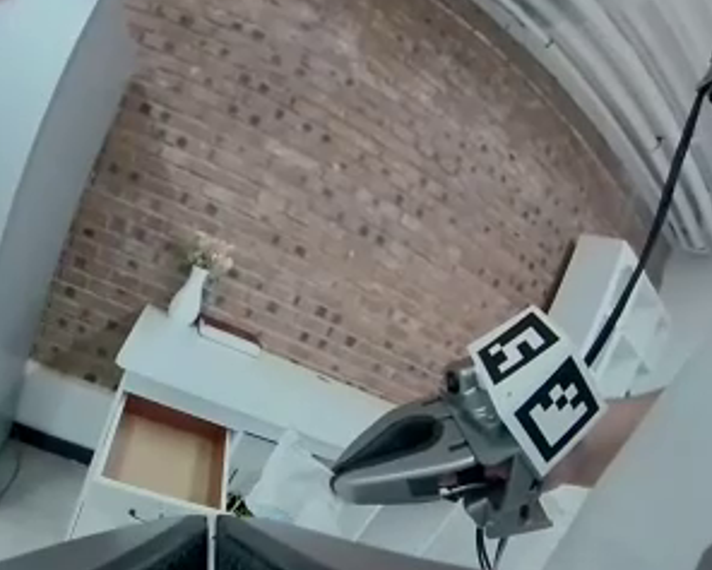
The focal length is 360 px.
(1) What is the direct line distance between the surface at (186, 340) and the surface at (489, 224)?
Solution: 61.0 inches
(2) What is the direct line distance between the surface at (99, 395) and the surface at (412, 342)?
Solution: 57.7 inches
(3) What is the direct line distance between the surface at (184, 357) and the surface at (491, 357)?
Solution: 35.2 inches
(4) Please tell me whether the surface at (99, 395) or the surface at (412, 342) is farther from the camera.
Solution: the surface at (412, 342)
(5) Between the surface at (489, 224) and the surface at (340, 340), which is further from where the shot was taken?
Solution: the surface at (489, 224)
(6) how about the surface at (491, 357), is it farther than 24 inches from the camera
(yes/no)
Solution: no
